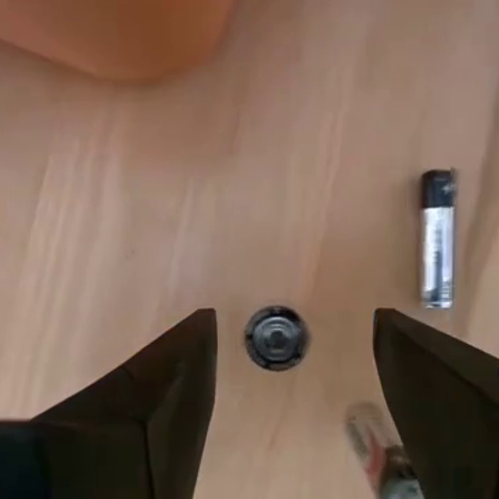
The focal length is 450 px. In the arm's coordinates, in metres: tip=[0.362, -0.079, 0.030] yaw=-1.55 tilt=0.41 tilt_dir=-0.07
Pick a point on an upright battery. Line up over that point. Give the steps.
Upright battery: at (276, 337)
Spot straight below the gripper: (296, 332)
Offset right in the image ≈ -0.006 m
Offset up in the image ≈ 0.000 m
Image right, in the arm's axes = (cos(yaw), sin(yaw)) = (cos(-1.55), sin(-1.55)) = (0.021, -1.000)
Image up, in the arm's axes = (-sin(yaw), cos(yaw)) = (1.000, 0.021)
Move = offset right × image right + offset up × image up = -0.006 × (0.021, -1.000) + 0.000 × (1.000, 0.021) = (0.000, 0.006) m
Target = tip + move = (0.362, -0.079) + (0.000, 0.006) = (0.362, -0.073) m
Distance to move = √(0.000² + 0.006²) = 0.006 m
Lined up before the move (within 0.02 m)? 0.006 < 0.02, so yes
